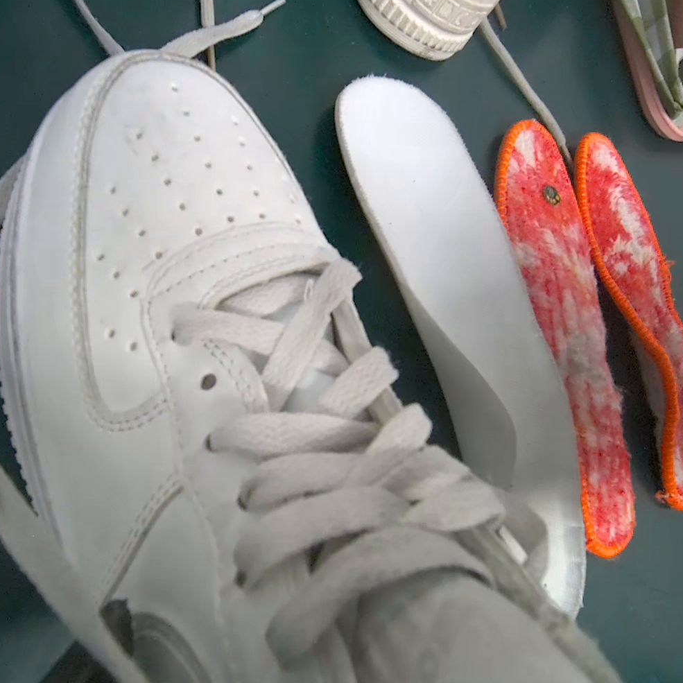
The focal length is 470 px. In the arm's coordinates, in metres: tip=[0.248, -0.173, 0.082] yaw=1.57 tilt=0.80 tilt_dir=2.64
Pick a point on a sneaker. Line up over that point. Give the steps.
Sneaker: pixel (166, 270)
Where the gripper would land: (185, 574)
Offset right in the image ≈ -0.022 m
Offset up in the image ≈ 0.078 m
Image right, in the arm's axes = (cos(yaw), sin(yaw)) = (cos(1.57), sin(1.57)) = (0.001, 1.000)
Image up, in the arm's axes = (-sin(yaw), cos(yaw)) = (-1.000, 0.001)
Move = offset right × image right + offset up × image up = -0.022 × (0.001, 1.000) + 0.078 × (-1.000, 0.001) = (-0.078, -0.022) m
Target = tip + move = (0.248, -0.173) + (-0.078, -0.022) = (0.170, -0.195) m
Length of the move = √((-0.078)² + (-0.022)²) = 0.081 m
Lined up before moving (within 0.02 m)? 0.081 ≥ 0.02, so no
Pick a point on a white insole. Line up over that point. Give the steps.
White insole: pixel (423, 256)
Where the gripper would land: (185, 574)
Offset right in the image ≈ 0.091 m
Offset up in the image ≈ 0.115 m
Image right, in the arm's axes = (cos(yaw), sin(yaw)) = (cos(1.57), sin(1.57)) = (0.001, 1.000)
Image up, in the arm's axes = (-sin(yaw), cos(yaw)) = (-1.000, 0.001)
Move = offset right × image right + offset up × image up = 0.091 × (0.001, 1.000) + 0.115 × (-1.000, 0.001) = (-0.115, 0.091) m
Target = tip + move = (0.248, -0.173) + (-0.115, 0.091) = (0.133, -0.082) m
Length of the move = √((-0.115)² + 0.091²) = 0.147 m
Lined up before moving (within 0.02 m)? 0.147 ≥ 0.02, so no
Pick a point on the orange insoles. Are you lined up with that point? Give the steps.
Orange insoles: pixel (562, 312)
Where the gripper would land: (185, 574)
Offset right in the image ≈ 0.196 m
Offset up in the image ≈ 0.110 m
Image right, in the arm's axes = (cos(yaw), sin(yaw)) = (cos(1.57), sin(1.57)) = (0.001, 1.000)
Image up, in the arm's axes = (-sin(yaw), cos(yaw)) = (-1.000, 0.001)
Move = offset right × image right + offset up × image up = 0.196 × (0.001, 1.000) + 0.110 × (-1.000, 0.001) = (-0.110, 0.196) m
Target = tip + move = (0.248, -0.173) + (-0.110, 0.196) = (0.138, 0.023) m
Length of the move = √((-0.110)² + 0.196²) = 0.225 m
Lined up (within 0.02 m)? 0.225 ≥ 0.02, so no
